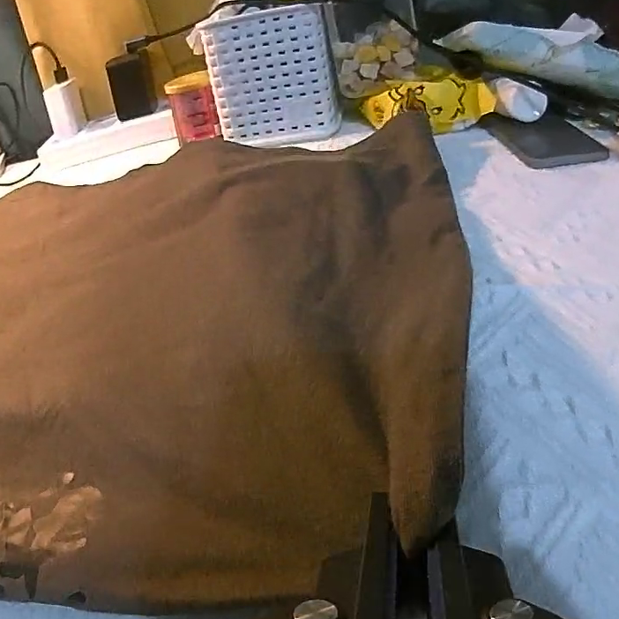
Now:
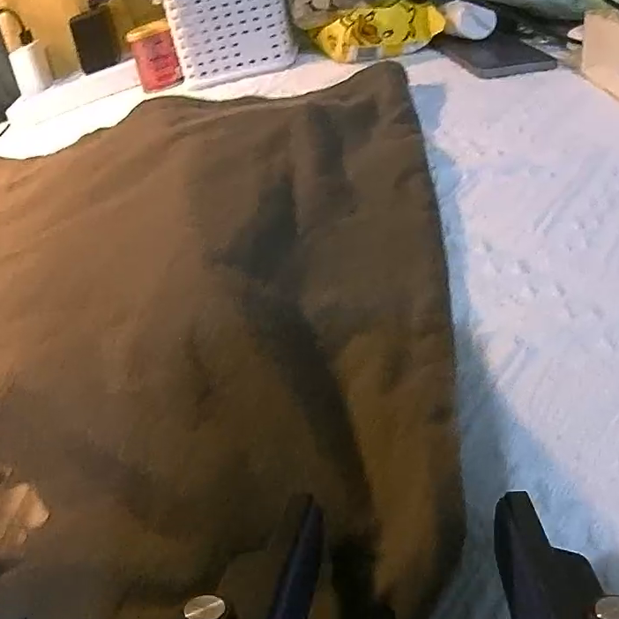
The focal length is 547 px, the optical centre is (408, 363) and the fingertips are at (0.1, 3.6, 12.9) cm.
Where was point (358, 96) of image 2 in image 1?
[394, 157]
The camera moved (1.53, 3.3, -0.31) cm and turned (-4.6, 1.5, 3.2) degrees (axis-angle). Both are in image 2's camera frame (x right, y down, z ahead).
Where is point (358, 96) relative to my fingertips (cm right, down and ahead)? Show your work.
Same point in image 1: (394, 157)
Lens distortion: too large to triangulate
Estimated depth ≈ 29.9 cm
Right of the camera ≈ -3.0 cm
Down from the camera ≈ -16.0 cm
From the fingertips = (right, down, depth) - fingertips = (-3.0, -16.0, 29.9) - (0.1, 3.6, 12.9) = (-3.1, -19.6, 17.0) cm
Between the fingers? no
